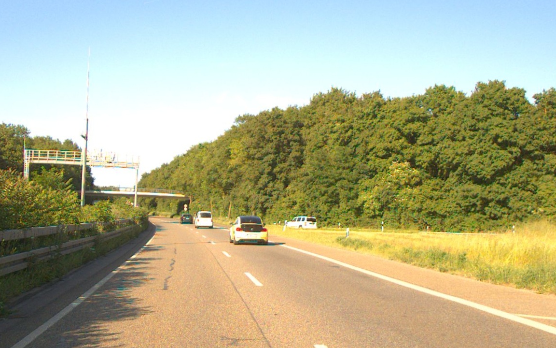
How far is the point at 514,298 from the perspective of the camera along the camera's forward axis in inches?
613

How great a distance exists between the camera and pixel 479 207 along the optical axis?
7790cm

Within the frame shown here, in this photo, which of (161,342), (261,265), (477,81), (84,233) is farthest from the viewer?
(477,81)

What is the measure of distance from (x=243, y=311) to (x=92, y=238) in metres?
13.9

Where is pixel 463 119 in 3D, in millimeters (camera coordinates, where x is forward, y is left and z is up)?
(80155, -18522, 5180)

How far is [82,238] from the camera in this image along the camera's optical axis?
927 inches

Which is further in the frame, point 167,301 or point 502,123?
point 502,123

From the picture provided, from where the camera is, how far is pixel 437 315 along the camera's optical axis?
12.7 meters

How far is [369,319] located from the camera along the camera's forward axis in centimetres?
1189

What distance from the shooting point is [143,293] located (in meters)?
15.0

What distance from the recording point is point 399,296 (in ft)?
51.2

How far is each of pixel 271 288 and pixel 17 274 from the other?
5.33 metres

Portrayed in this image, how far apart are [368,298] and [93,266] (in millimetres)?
10301

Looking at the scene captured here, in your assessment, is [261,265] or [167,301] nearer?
[167,301]

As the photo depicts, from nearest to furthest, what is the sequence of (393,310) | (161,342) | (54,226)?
(161,342) < (393,310) < (54,226)

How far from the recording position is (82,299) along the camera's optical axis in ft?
45.2

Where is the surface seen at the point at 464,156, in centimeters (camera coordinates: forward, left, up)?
(7664, -1782, 153)

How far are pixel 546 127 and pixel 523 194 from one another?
21.3 feet

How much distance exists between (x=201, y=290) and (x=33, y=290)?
3.38m

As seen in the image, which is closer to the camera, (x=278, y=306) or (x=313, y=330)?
(x=313, y=330)

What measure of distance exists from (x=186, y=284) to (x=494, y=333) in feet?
26.4

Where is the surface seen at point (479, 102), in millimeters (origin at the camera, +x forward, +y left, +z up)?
(77493, -19496, 6502)

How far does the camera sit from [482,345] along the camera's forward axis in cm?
968
